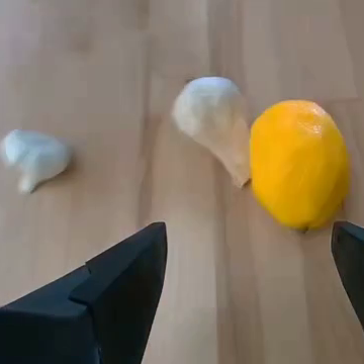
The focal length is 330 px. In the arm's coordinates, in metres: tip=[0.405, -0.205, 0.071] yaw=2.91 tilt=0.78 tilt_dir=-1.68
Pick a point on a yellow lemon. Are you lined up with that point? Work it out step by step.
Yellow lemon: at (298, 163)
Spot straight below the gripper: (255, 274)
Error right in the image ~ 0.021 m
Error up in the image ~ 0.040 m
Image right, in the arm's axes = (cos(yaw), sin(yaw)) = (cos(2.91), sin(2.91)) = (-0.973, 0.230)
Image up, in the arm's axes = (-sin(yaw), cos(yaw)) = (-0.230, -0.973)
Move = error right * image right + error up * image up = 0.021 * (-0.973, 0.230) + 0.040 * (-0.230, -0.973) = (-0.030, -0.034) m
New position = tip + move = (0.405, -0.205) + (-0.030, -0.034) = (0.375, -0.239) m
Distance to move = sqrt((-0.030)**2 + (-0.034)**2) = 0.045 m
Lined up (within 0.02 m)? 0.045 >= 0.02, so no
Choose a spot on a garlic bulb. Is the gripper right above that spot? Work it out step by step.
Garlic bulb: at (215, 113)
Spot straight below the gripper: (255, 274)
Error right in the image ~ -0.017 m
Error up in the image ~ 0.077 m
Image right, in the arm's axes = (cos(yaw), sin(yaw)) = (cos(2.91), sin(2.91)) = (-0.973, 0.230)
Image up, in the arm's axes = (-sin(yaw), cos(yaw)) = (-0.230, -0.973)
Move = error right * image right + error up * image up = -0.017 * (-0.973, 0.230) + 0.077 * (-0.230, -0.973) = (-0.001, -0.079) m
New position = tip + move = (0.405, -0.205) + (-0.001, -0.079) = (0.404, -0.284) m
Distance to move = sqrt((-0.001)**2 + (-0.079)**2) = 0.079 m
Lined up (within 0.02 m)? 0.079 >= 0.02, so no
